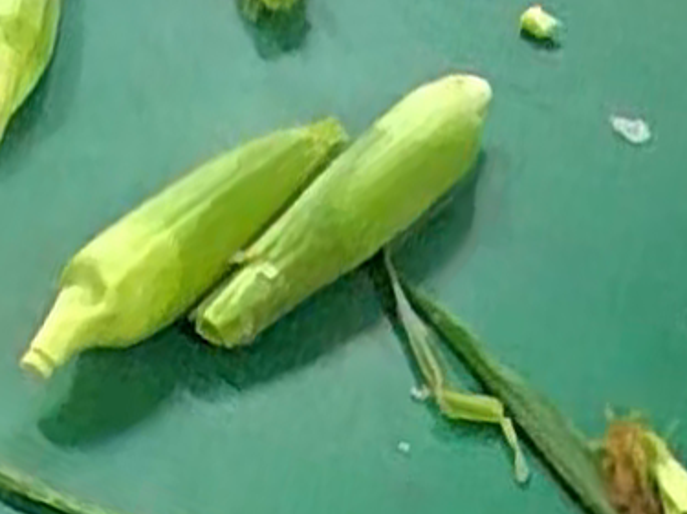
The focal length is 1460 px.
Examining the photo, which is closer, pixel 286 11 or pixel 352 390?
pixel 352 390

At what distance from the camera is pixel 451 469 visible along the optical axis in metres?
0.688

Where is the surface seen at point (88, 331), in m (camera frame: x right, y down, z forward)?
(-0.123, 0.036, 0.702)

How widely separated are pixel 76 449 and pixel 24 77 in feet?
0.919

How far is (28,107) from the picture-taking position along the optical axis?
0.865m

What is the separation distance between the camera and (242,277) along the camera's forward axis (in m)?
0.731

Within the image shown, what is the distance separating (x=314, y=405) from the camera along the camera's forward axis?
28.53 inches

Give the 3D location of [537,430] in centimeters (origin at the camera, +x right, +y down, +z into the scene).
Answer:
(9.4, 8.4, 70.5)

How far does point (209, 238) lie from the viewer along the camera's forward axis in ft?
2.486

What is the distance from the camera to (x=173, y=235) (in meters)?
0.750

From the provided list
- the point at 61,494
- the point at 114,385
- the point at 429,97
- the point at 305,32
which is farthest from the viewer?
the point at 305,32

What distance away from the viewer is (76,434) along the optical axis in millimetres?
690

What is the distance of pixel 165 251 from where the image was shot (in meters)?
0.749

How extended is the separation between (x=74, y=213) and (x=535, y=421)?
294mm

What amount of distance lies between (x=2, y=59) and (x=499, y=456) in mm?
382

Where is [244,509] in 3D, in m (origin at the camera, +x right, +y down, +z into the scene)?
(-0.045, 0.116, 0.664)

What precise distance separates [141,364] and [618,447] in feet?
0.776

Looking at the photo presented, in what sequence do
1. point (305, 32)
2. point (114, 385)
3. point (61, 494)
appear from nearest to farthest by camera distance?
point (61, 494)
point (114, 385)
point (305, 32)

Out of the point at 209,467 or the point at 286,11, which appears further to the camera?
the point at 286,11

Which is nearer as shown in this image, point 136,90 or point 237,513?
point 237,513

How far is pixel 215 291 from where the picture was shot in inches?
28.38

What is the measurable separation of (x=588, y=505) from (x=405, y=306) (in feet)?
0.514

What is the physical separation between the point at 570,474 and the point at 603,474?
0.017 m
